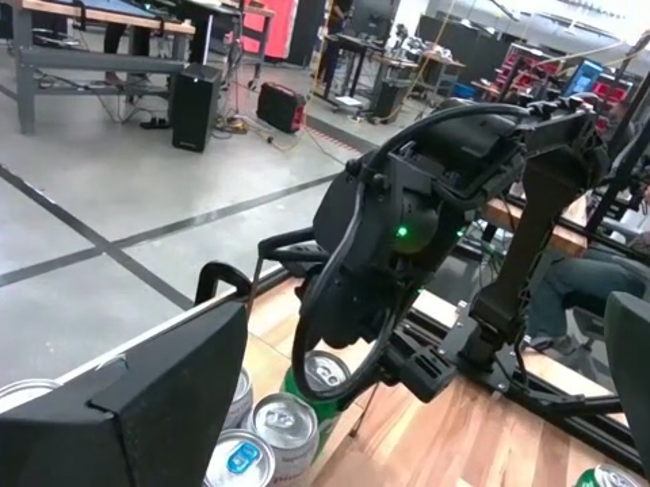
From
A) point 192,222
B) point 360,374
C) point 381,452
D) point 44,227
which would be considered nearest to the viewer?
point 360,374

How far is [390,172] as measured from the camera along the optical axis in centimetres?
27.3

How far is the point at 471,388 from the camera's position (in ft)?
2.295

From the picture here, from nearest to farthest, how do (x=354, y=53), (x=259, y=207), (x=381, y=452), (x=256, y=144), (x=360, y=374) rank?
(x=360, y=374)
(x=381, y=452)
(x=259, y=207)
(x=256, y=144)
(x=354, y=53)

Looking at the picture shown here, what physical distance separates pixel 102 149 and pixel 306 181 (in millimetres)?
1495

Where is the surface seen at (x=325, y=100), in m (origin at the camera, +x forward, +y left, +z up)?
(5.472, -0.017, 1.773)

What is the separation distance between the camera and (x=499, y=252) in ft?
8.428

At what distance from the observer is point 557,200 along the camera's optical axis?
512 millimetres

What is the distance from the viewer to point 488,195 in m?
0.302

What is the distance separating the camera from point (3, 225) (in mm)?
2164

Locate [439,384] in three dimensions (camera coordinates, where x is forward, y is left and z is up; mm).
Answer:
(332, -89, -109)

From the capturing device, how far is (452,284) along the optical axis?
2.464 metres

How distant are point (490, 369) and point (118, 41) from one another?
3994 mm

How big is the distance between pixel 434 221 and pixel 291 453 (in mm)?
207

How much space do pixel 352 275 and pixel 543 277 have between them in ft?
5.508

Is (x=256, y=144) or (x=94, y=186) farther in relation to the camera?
(x=256, y=144)

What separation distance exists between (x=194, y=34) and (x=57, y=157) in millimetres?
1498

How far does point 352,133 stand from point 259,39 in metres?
1.932

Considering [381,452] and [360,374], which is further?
[381,452]

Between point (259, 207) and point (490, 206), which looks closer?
point (490, 206)

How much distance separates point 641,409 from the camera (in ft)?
0.278

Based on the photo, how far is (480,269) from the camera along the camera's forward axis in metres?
2.647

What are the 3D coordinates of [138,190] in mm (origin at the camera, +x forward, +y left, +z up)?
(2808, 1149, 332)
